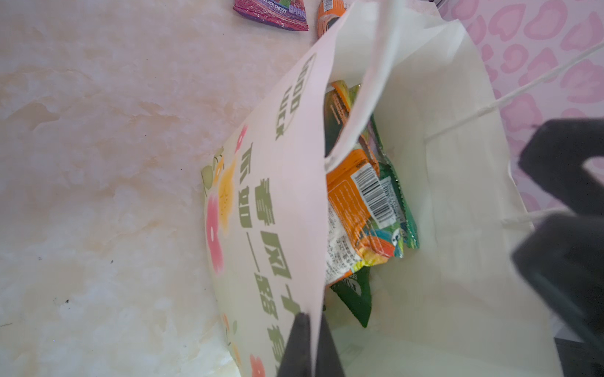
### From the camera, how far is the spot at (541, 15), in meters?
Approximately 0.527 m.

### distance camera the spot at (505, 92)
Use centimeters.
Approximately 61.9 cm.

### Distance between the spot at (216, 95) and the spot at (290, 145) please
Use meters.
Approximately 0.317 m.

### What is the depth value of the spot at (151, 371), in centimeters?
Approximately 26.5 cm.

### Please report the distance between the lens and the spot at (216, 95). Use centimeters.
Approximately 36.8 cm.

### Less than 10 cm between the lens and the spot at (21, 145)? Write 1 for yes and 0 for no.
0

